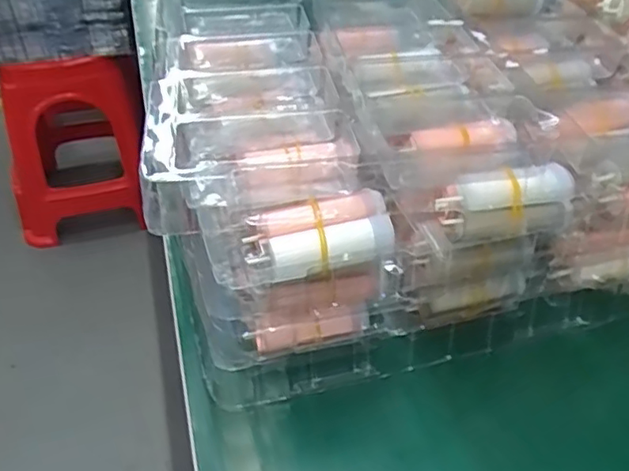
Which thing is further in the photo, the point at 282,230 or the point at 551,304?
the point at 551,304

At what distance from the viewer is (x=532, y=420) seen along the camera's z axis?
44.6 cm

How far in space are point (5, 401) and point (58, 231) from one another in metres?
0.320

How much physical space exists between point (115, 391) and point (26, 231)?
381 millimetres

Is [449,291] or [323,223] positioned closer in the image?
[323,223]

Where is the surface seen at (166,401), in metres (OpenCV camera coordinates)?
(-0.254, 0.286, 1.055)

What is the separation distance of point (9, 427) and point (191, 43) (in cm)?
91.4

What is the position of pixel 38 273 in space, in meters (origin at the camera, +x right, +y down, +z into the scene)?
(-0.576, 0.078, 1.284)

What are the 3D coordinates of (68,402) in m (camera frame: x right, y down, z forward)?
(-0.422, 0.287, 1.055)

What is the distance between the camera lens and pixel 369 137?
1.095 feet

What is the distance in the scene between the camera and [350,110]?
323 mm

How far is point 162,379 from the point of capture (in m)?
1.048

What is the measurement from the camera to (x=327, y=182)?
1.057ft

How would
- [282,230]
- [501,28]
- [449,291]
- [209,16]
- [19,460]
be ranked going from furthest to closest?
[19,460], [501,28], [209,16], [449,291], [282,230]

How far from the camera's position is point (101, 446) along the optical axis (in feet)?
3.475

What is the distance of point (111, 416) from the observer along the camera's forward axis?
1.064 m

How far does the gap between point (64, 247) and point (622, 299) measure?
1086 millimetres

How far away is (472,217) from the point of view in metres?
0.311

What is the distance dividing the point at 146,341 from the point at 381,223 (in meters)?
0.840

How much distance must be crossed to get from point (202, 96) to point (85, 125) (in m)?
0.917

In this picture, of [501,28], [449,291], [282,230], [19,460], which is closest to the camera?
[282,230]

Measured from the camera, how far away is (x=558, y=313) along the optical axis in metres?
0.383

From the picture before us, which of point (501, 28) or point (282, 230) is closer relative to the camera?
point (282, 230)
